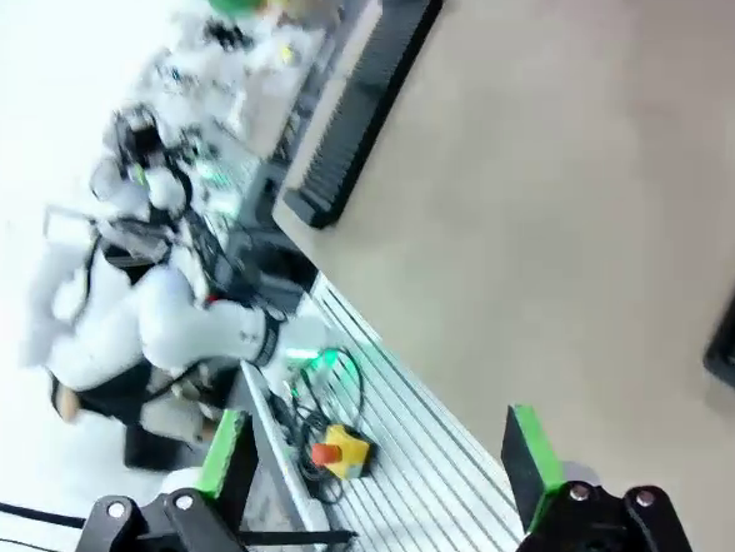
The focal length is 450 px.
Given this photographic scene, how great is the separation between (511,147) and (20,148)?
529.9 centimetres

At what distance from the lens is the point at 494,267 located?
462mm

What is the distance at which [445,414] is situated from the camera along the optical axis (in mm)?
665

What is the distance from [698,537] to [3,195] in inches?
227.17

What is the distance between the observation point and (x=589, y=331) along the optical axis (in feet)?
1.159

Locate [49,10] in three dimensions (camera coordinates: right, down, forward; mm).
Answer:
(-3318, -2819, 3252)

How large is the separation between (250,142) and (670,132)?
2000 millimetres

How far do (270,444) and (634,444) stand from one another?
850 millimetres

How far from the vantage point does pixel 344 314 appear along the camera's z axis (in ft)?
3.153

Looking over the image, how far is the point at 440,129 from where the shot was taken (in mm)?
596

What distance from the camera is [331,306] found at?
1.005 m

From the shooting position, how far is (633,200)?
344 millimetres

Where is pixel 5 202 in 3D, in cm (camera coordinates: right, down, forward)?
(-407.4, -87.1, 384.9)

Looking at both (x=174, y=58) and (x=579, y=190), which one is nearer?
(x=579, y=190)

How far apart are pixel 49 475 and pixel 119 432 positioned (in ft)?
2.372

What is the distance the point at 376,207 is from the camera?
2.235 feet

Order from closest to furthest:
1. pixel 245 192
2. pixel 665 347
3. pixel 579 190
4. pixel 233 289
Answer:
1. pixel 665 347
2. pixel 579 190
3. pixel 245 192
4. pixel 233 289

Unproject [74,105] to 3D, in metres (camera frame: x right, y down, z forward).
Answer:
(-3.132, -1.851, 3.860)

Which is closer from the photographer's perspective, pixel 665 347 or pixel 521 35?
pixel 665 347

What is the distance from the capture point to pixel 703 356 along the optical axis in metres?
0.262

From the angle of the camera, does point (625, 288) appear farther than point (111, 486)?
No

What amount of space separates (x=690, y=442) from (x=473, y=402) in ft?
0.742

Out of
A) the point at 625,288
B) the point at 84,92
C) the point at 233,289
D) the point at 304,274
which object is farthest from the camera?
the point at 84,92
